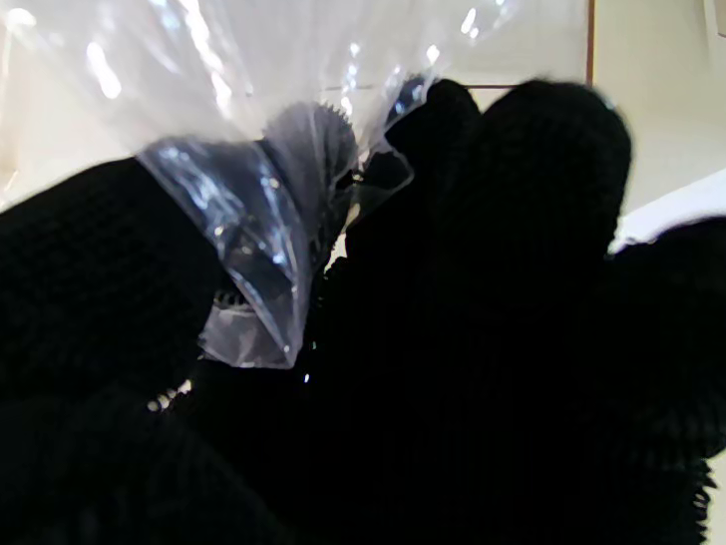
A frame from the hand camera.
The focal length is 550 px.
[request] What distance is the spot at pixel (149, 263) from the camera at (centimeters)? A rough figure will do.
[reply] ~7 cm
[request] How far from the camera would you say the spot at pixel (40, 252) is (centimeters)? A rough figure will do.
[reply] ~6 cm
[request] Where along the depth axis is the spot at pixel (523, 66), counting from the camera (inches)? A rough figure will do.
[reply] ~15 in
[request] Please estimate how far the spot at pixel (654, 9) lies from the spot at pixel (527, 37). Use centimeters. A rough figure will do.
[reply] ~8 cm
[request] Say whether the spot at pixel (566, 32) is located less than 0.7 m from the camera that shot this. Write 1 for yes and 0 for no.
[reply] 1
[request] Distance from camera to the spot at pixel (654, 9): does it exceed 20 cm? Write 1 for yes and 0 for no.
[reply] 1
